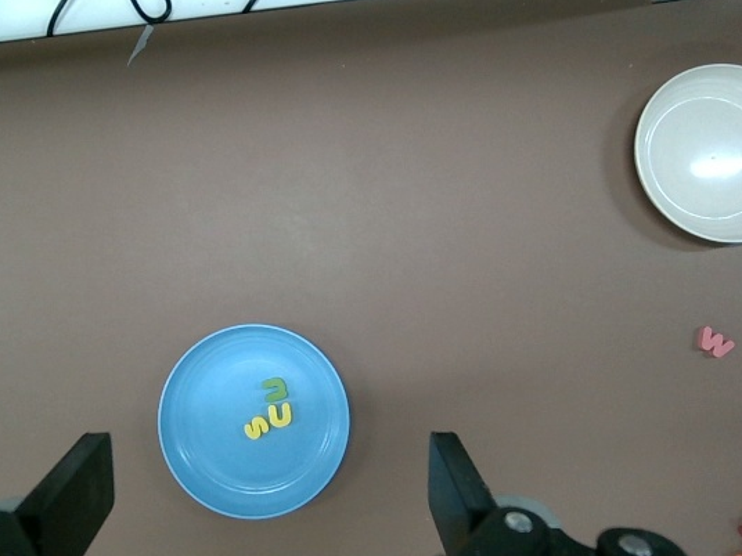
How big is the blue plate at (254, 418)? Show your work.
Actual size ≈ 19.7 cm
Opposite edges: (254, 325), (254, 517)
Apparent size = 517 - 325 = 192 px
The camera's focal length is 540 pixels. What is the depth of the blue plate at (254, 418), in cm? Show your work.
Distance from the camera = focal length * actual size / apparent size = 540 * 19.7 / 192 = 55.4 cm
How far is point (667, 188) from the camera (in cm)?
59.1
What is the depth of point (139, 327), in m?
0.59
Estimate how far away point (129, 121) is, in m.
0.62
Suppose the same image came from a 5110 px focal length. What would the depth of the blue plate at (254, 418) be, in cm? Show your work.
Distance from the camera = focal length * actual size / apparent size = 5110 * 19.7 / 192 = 524.3 cm
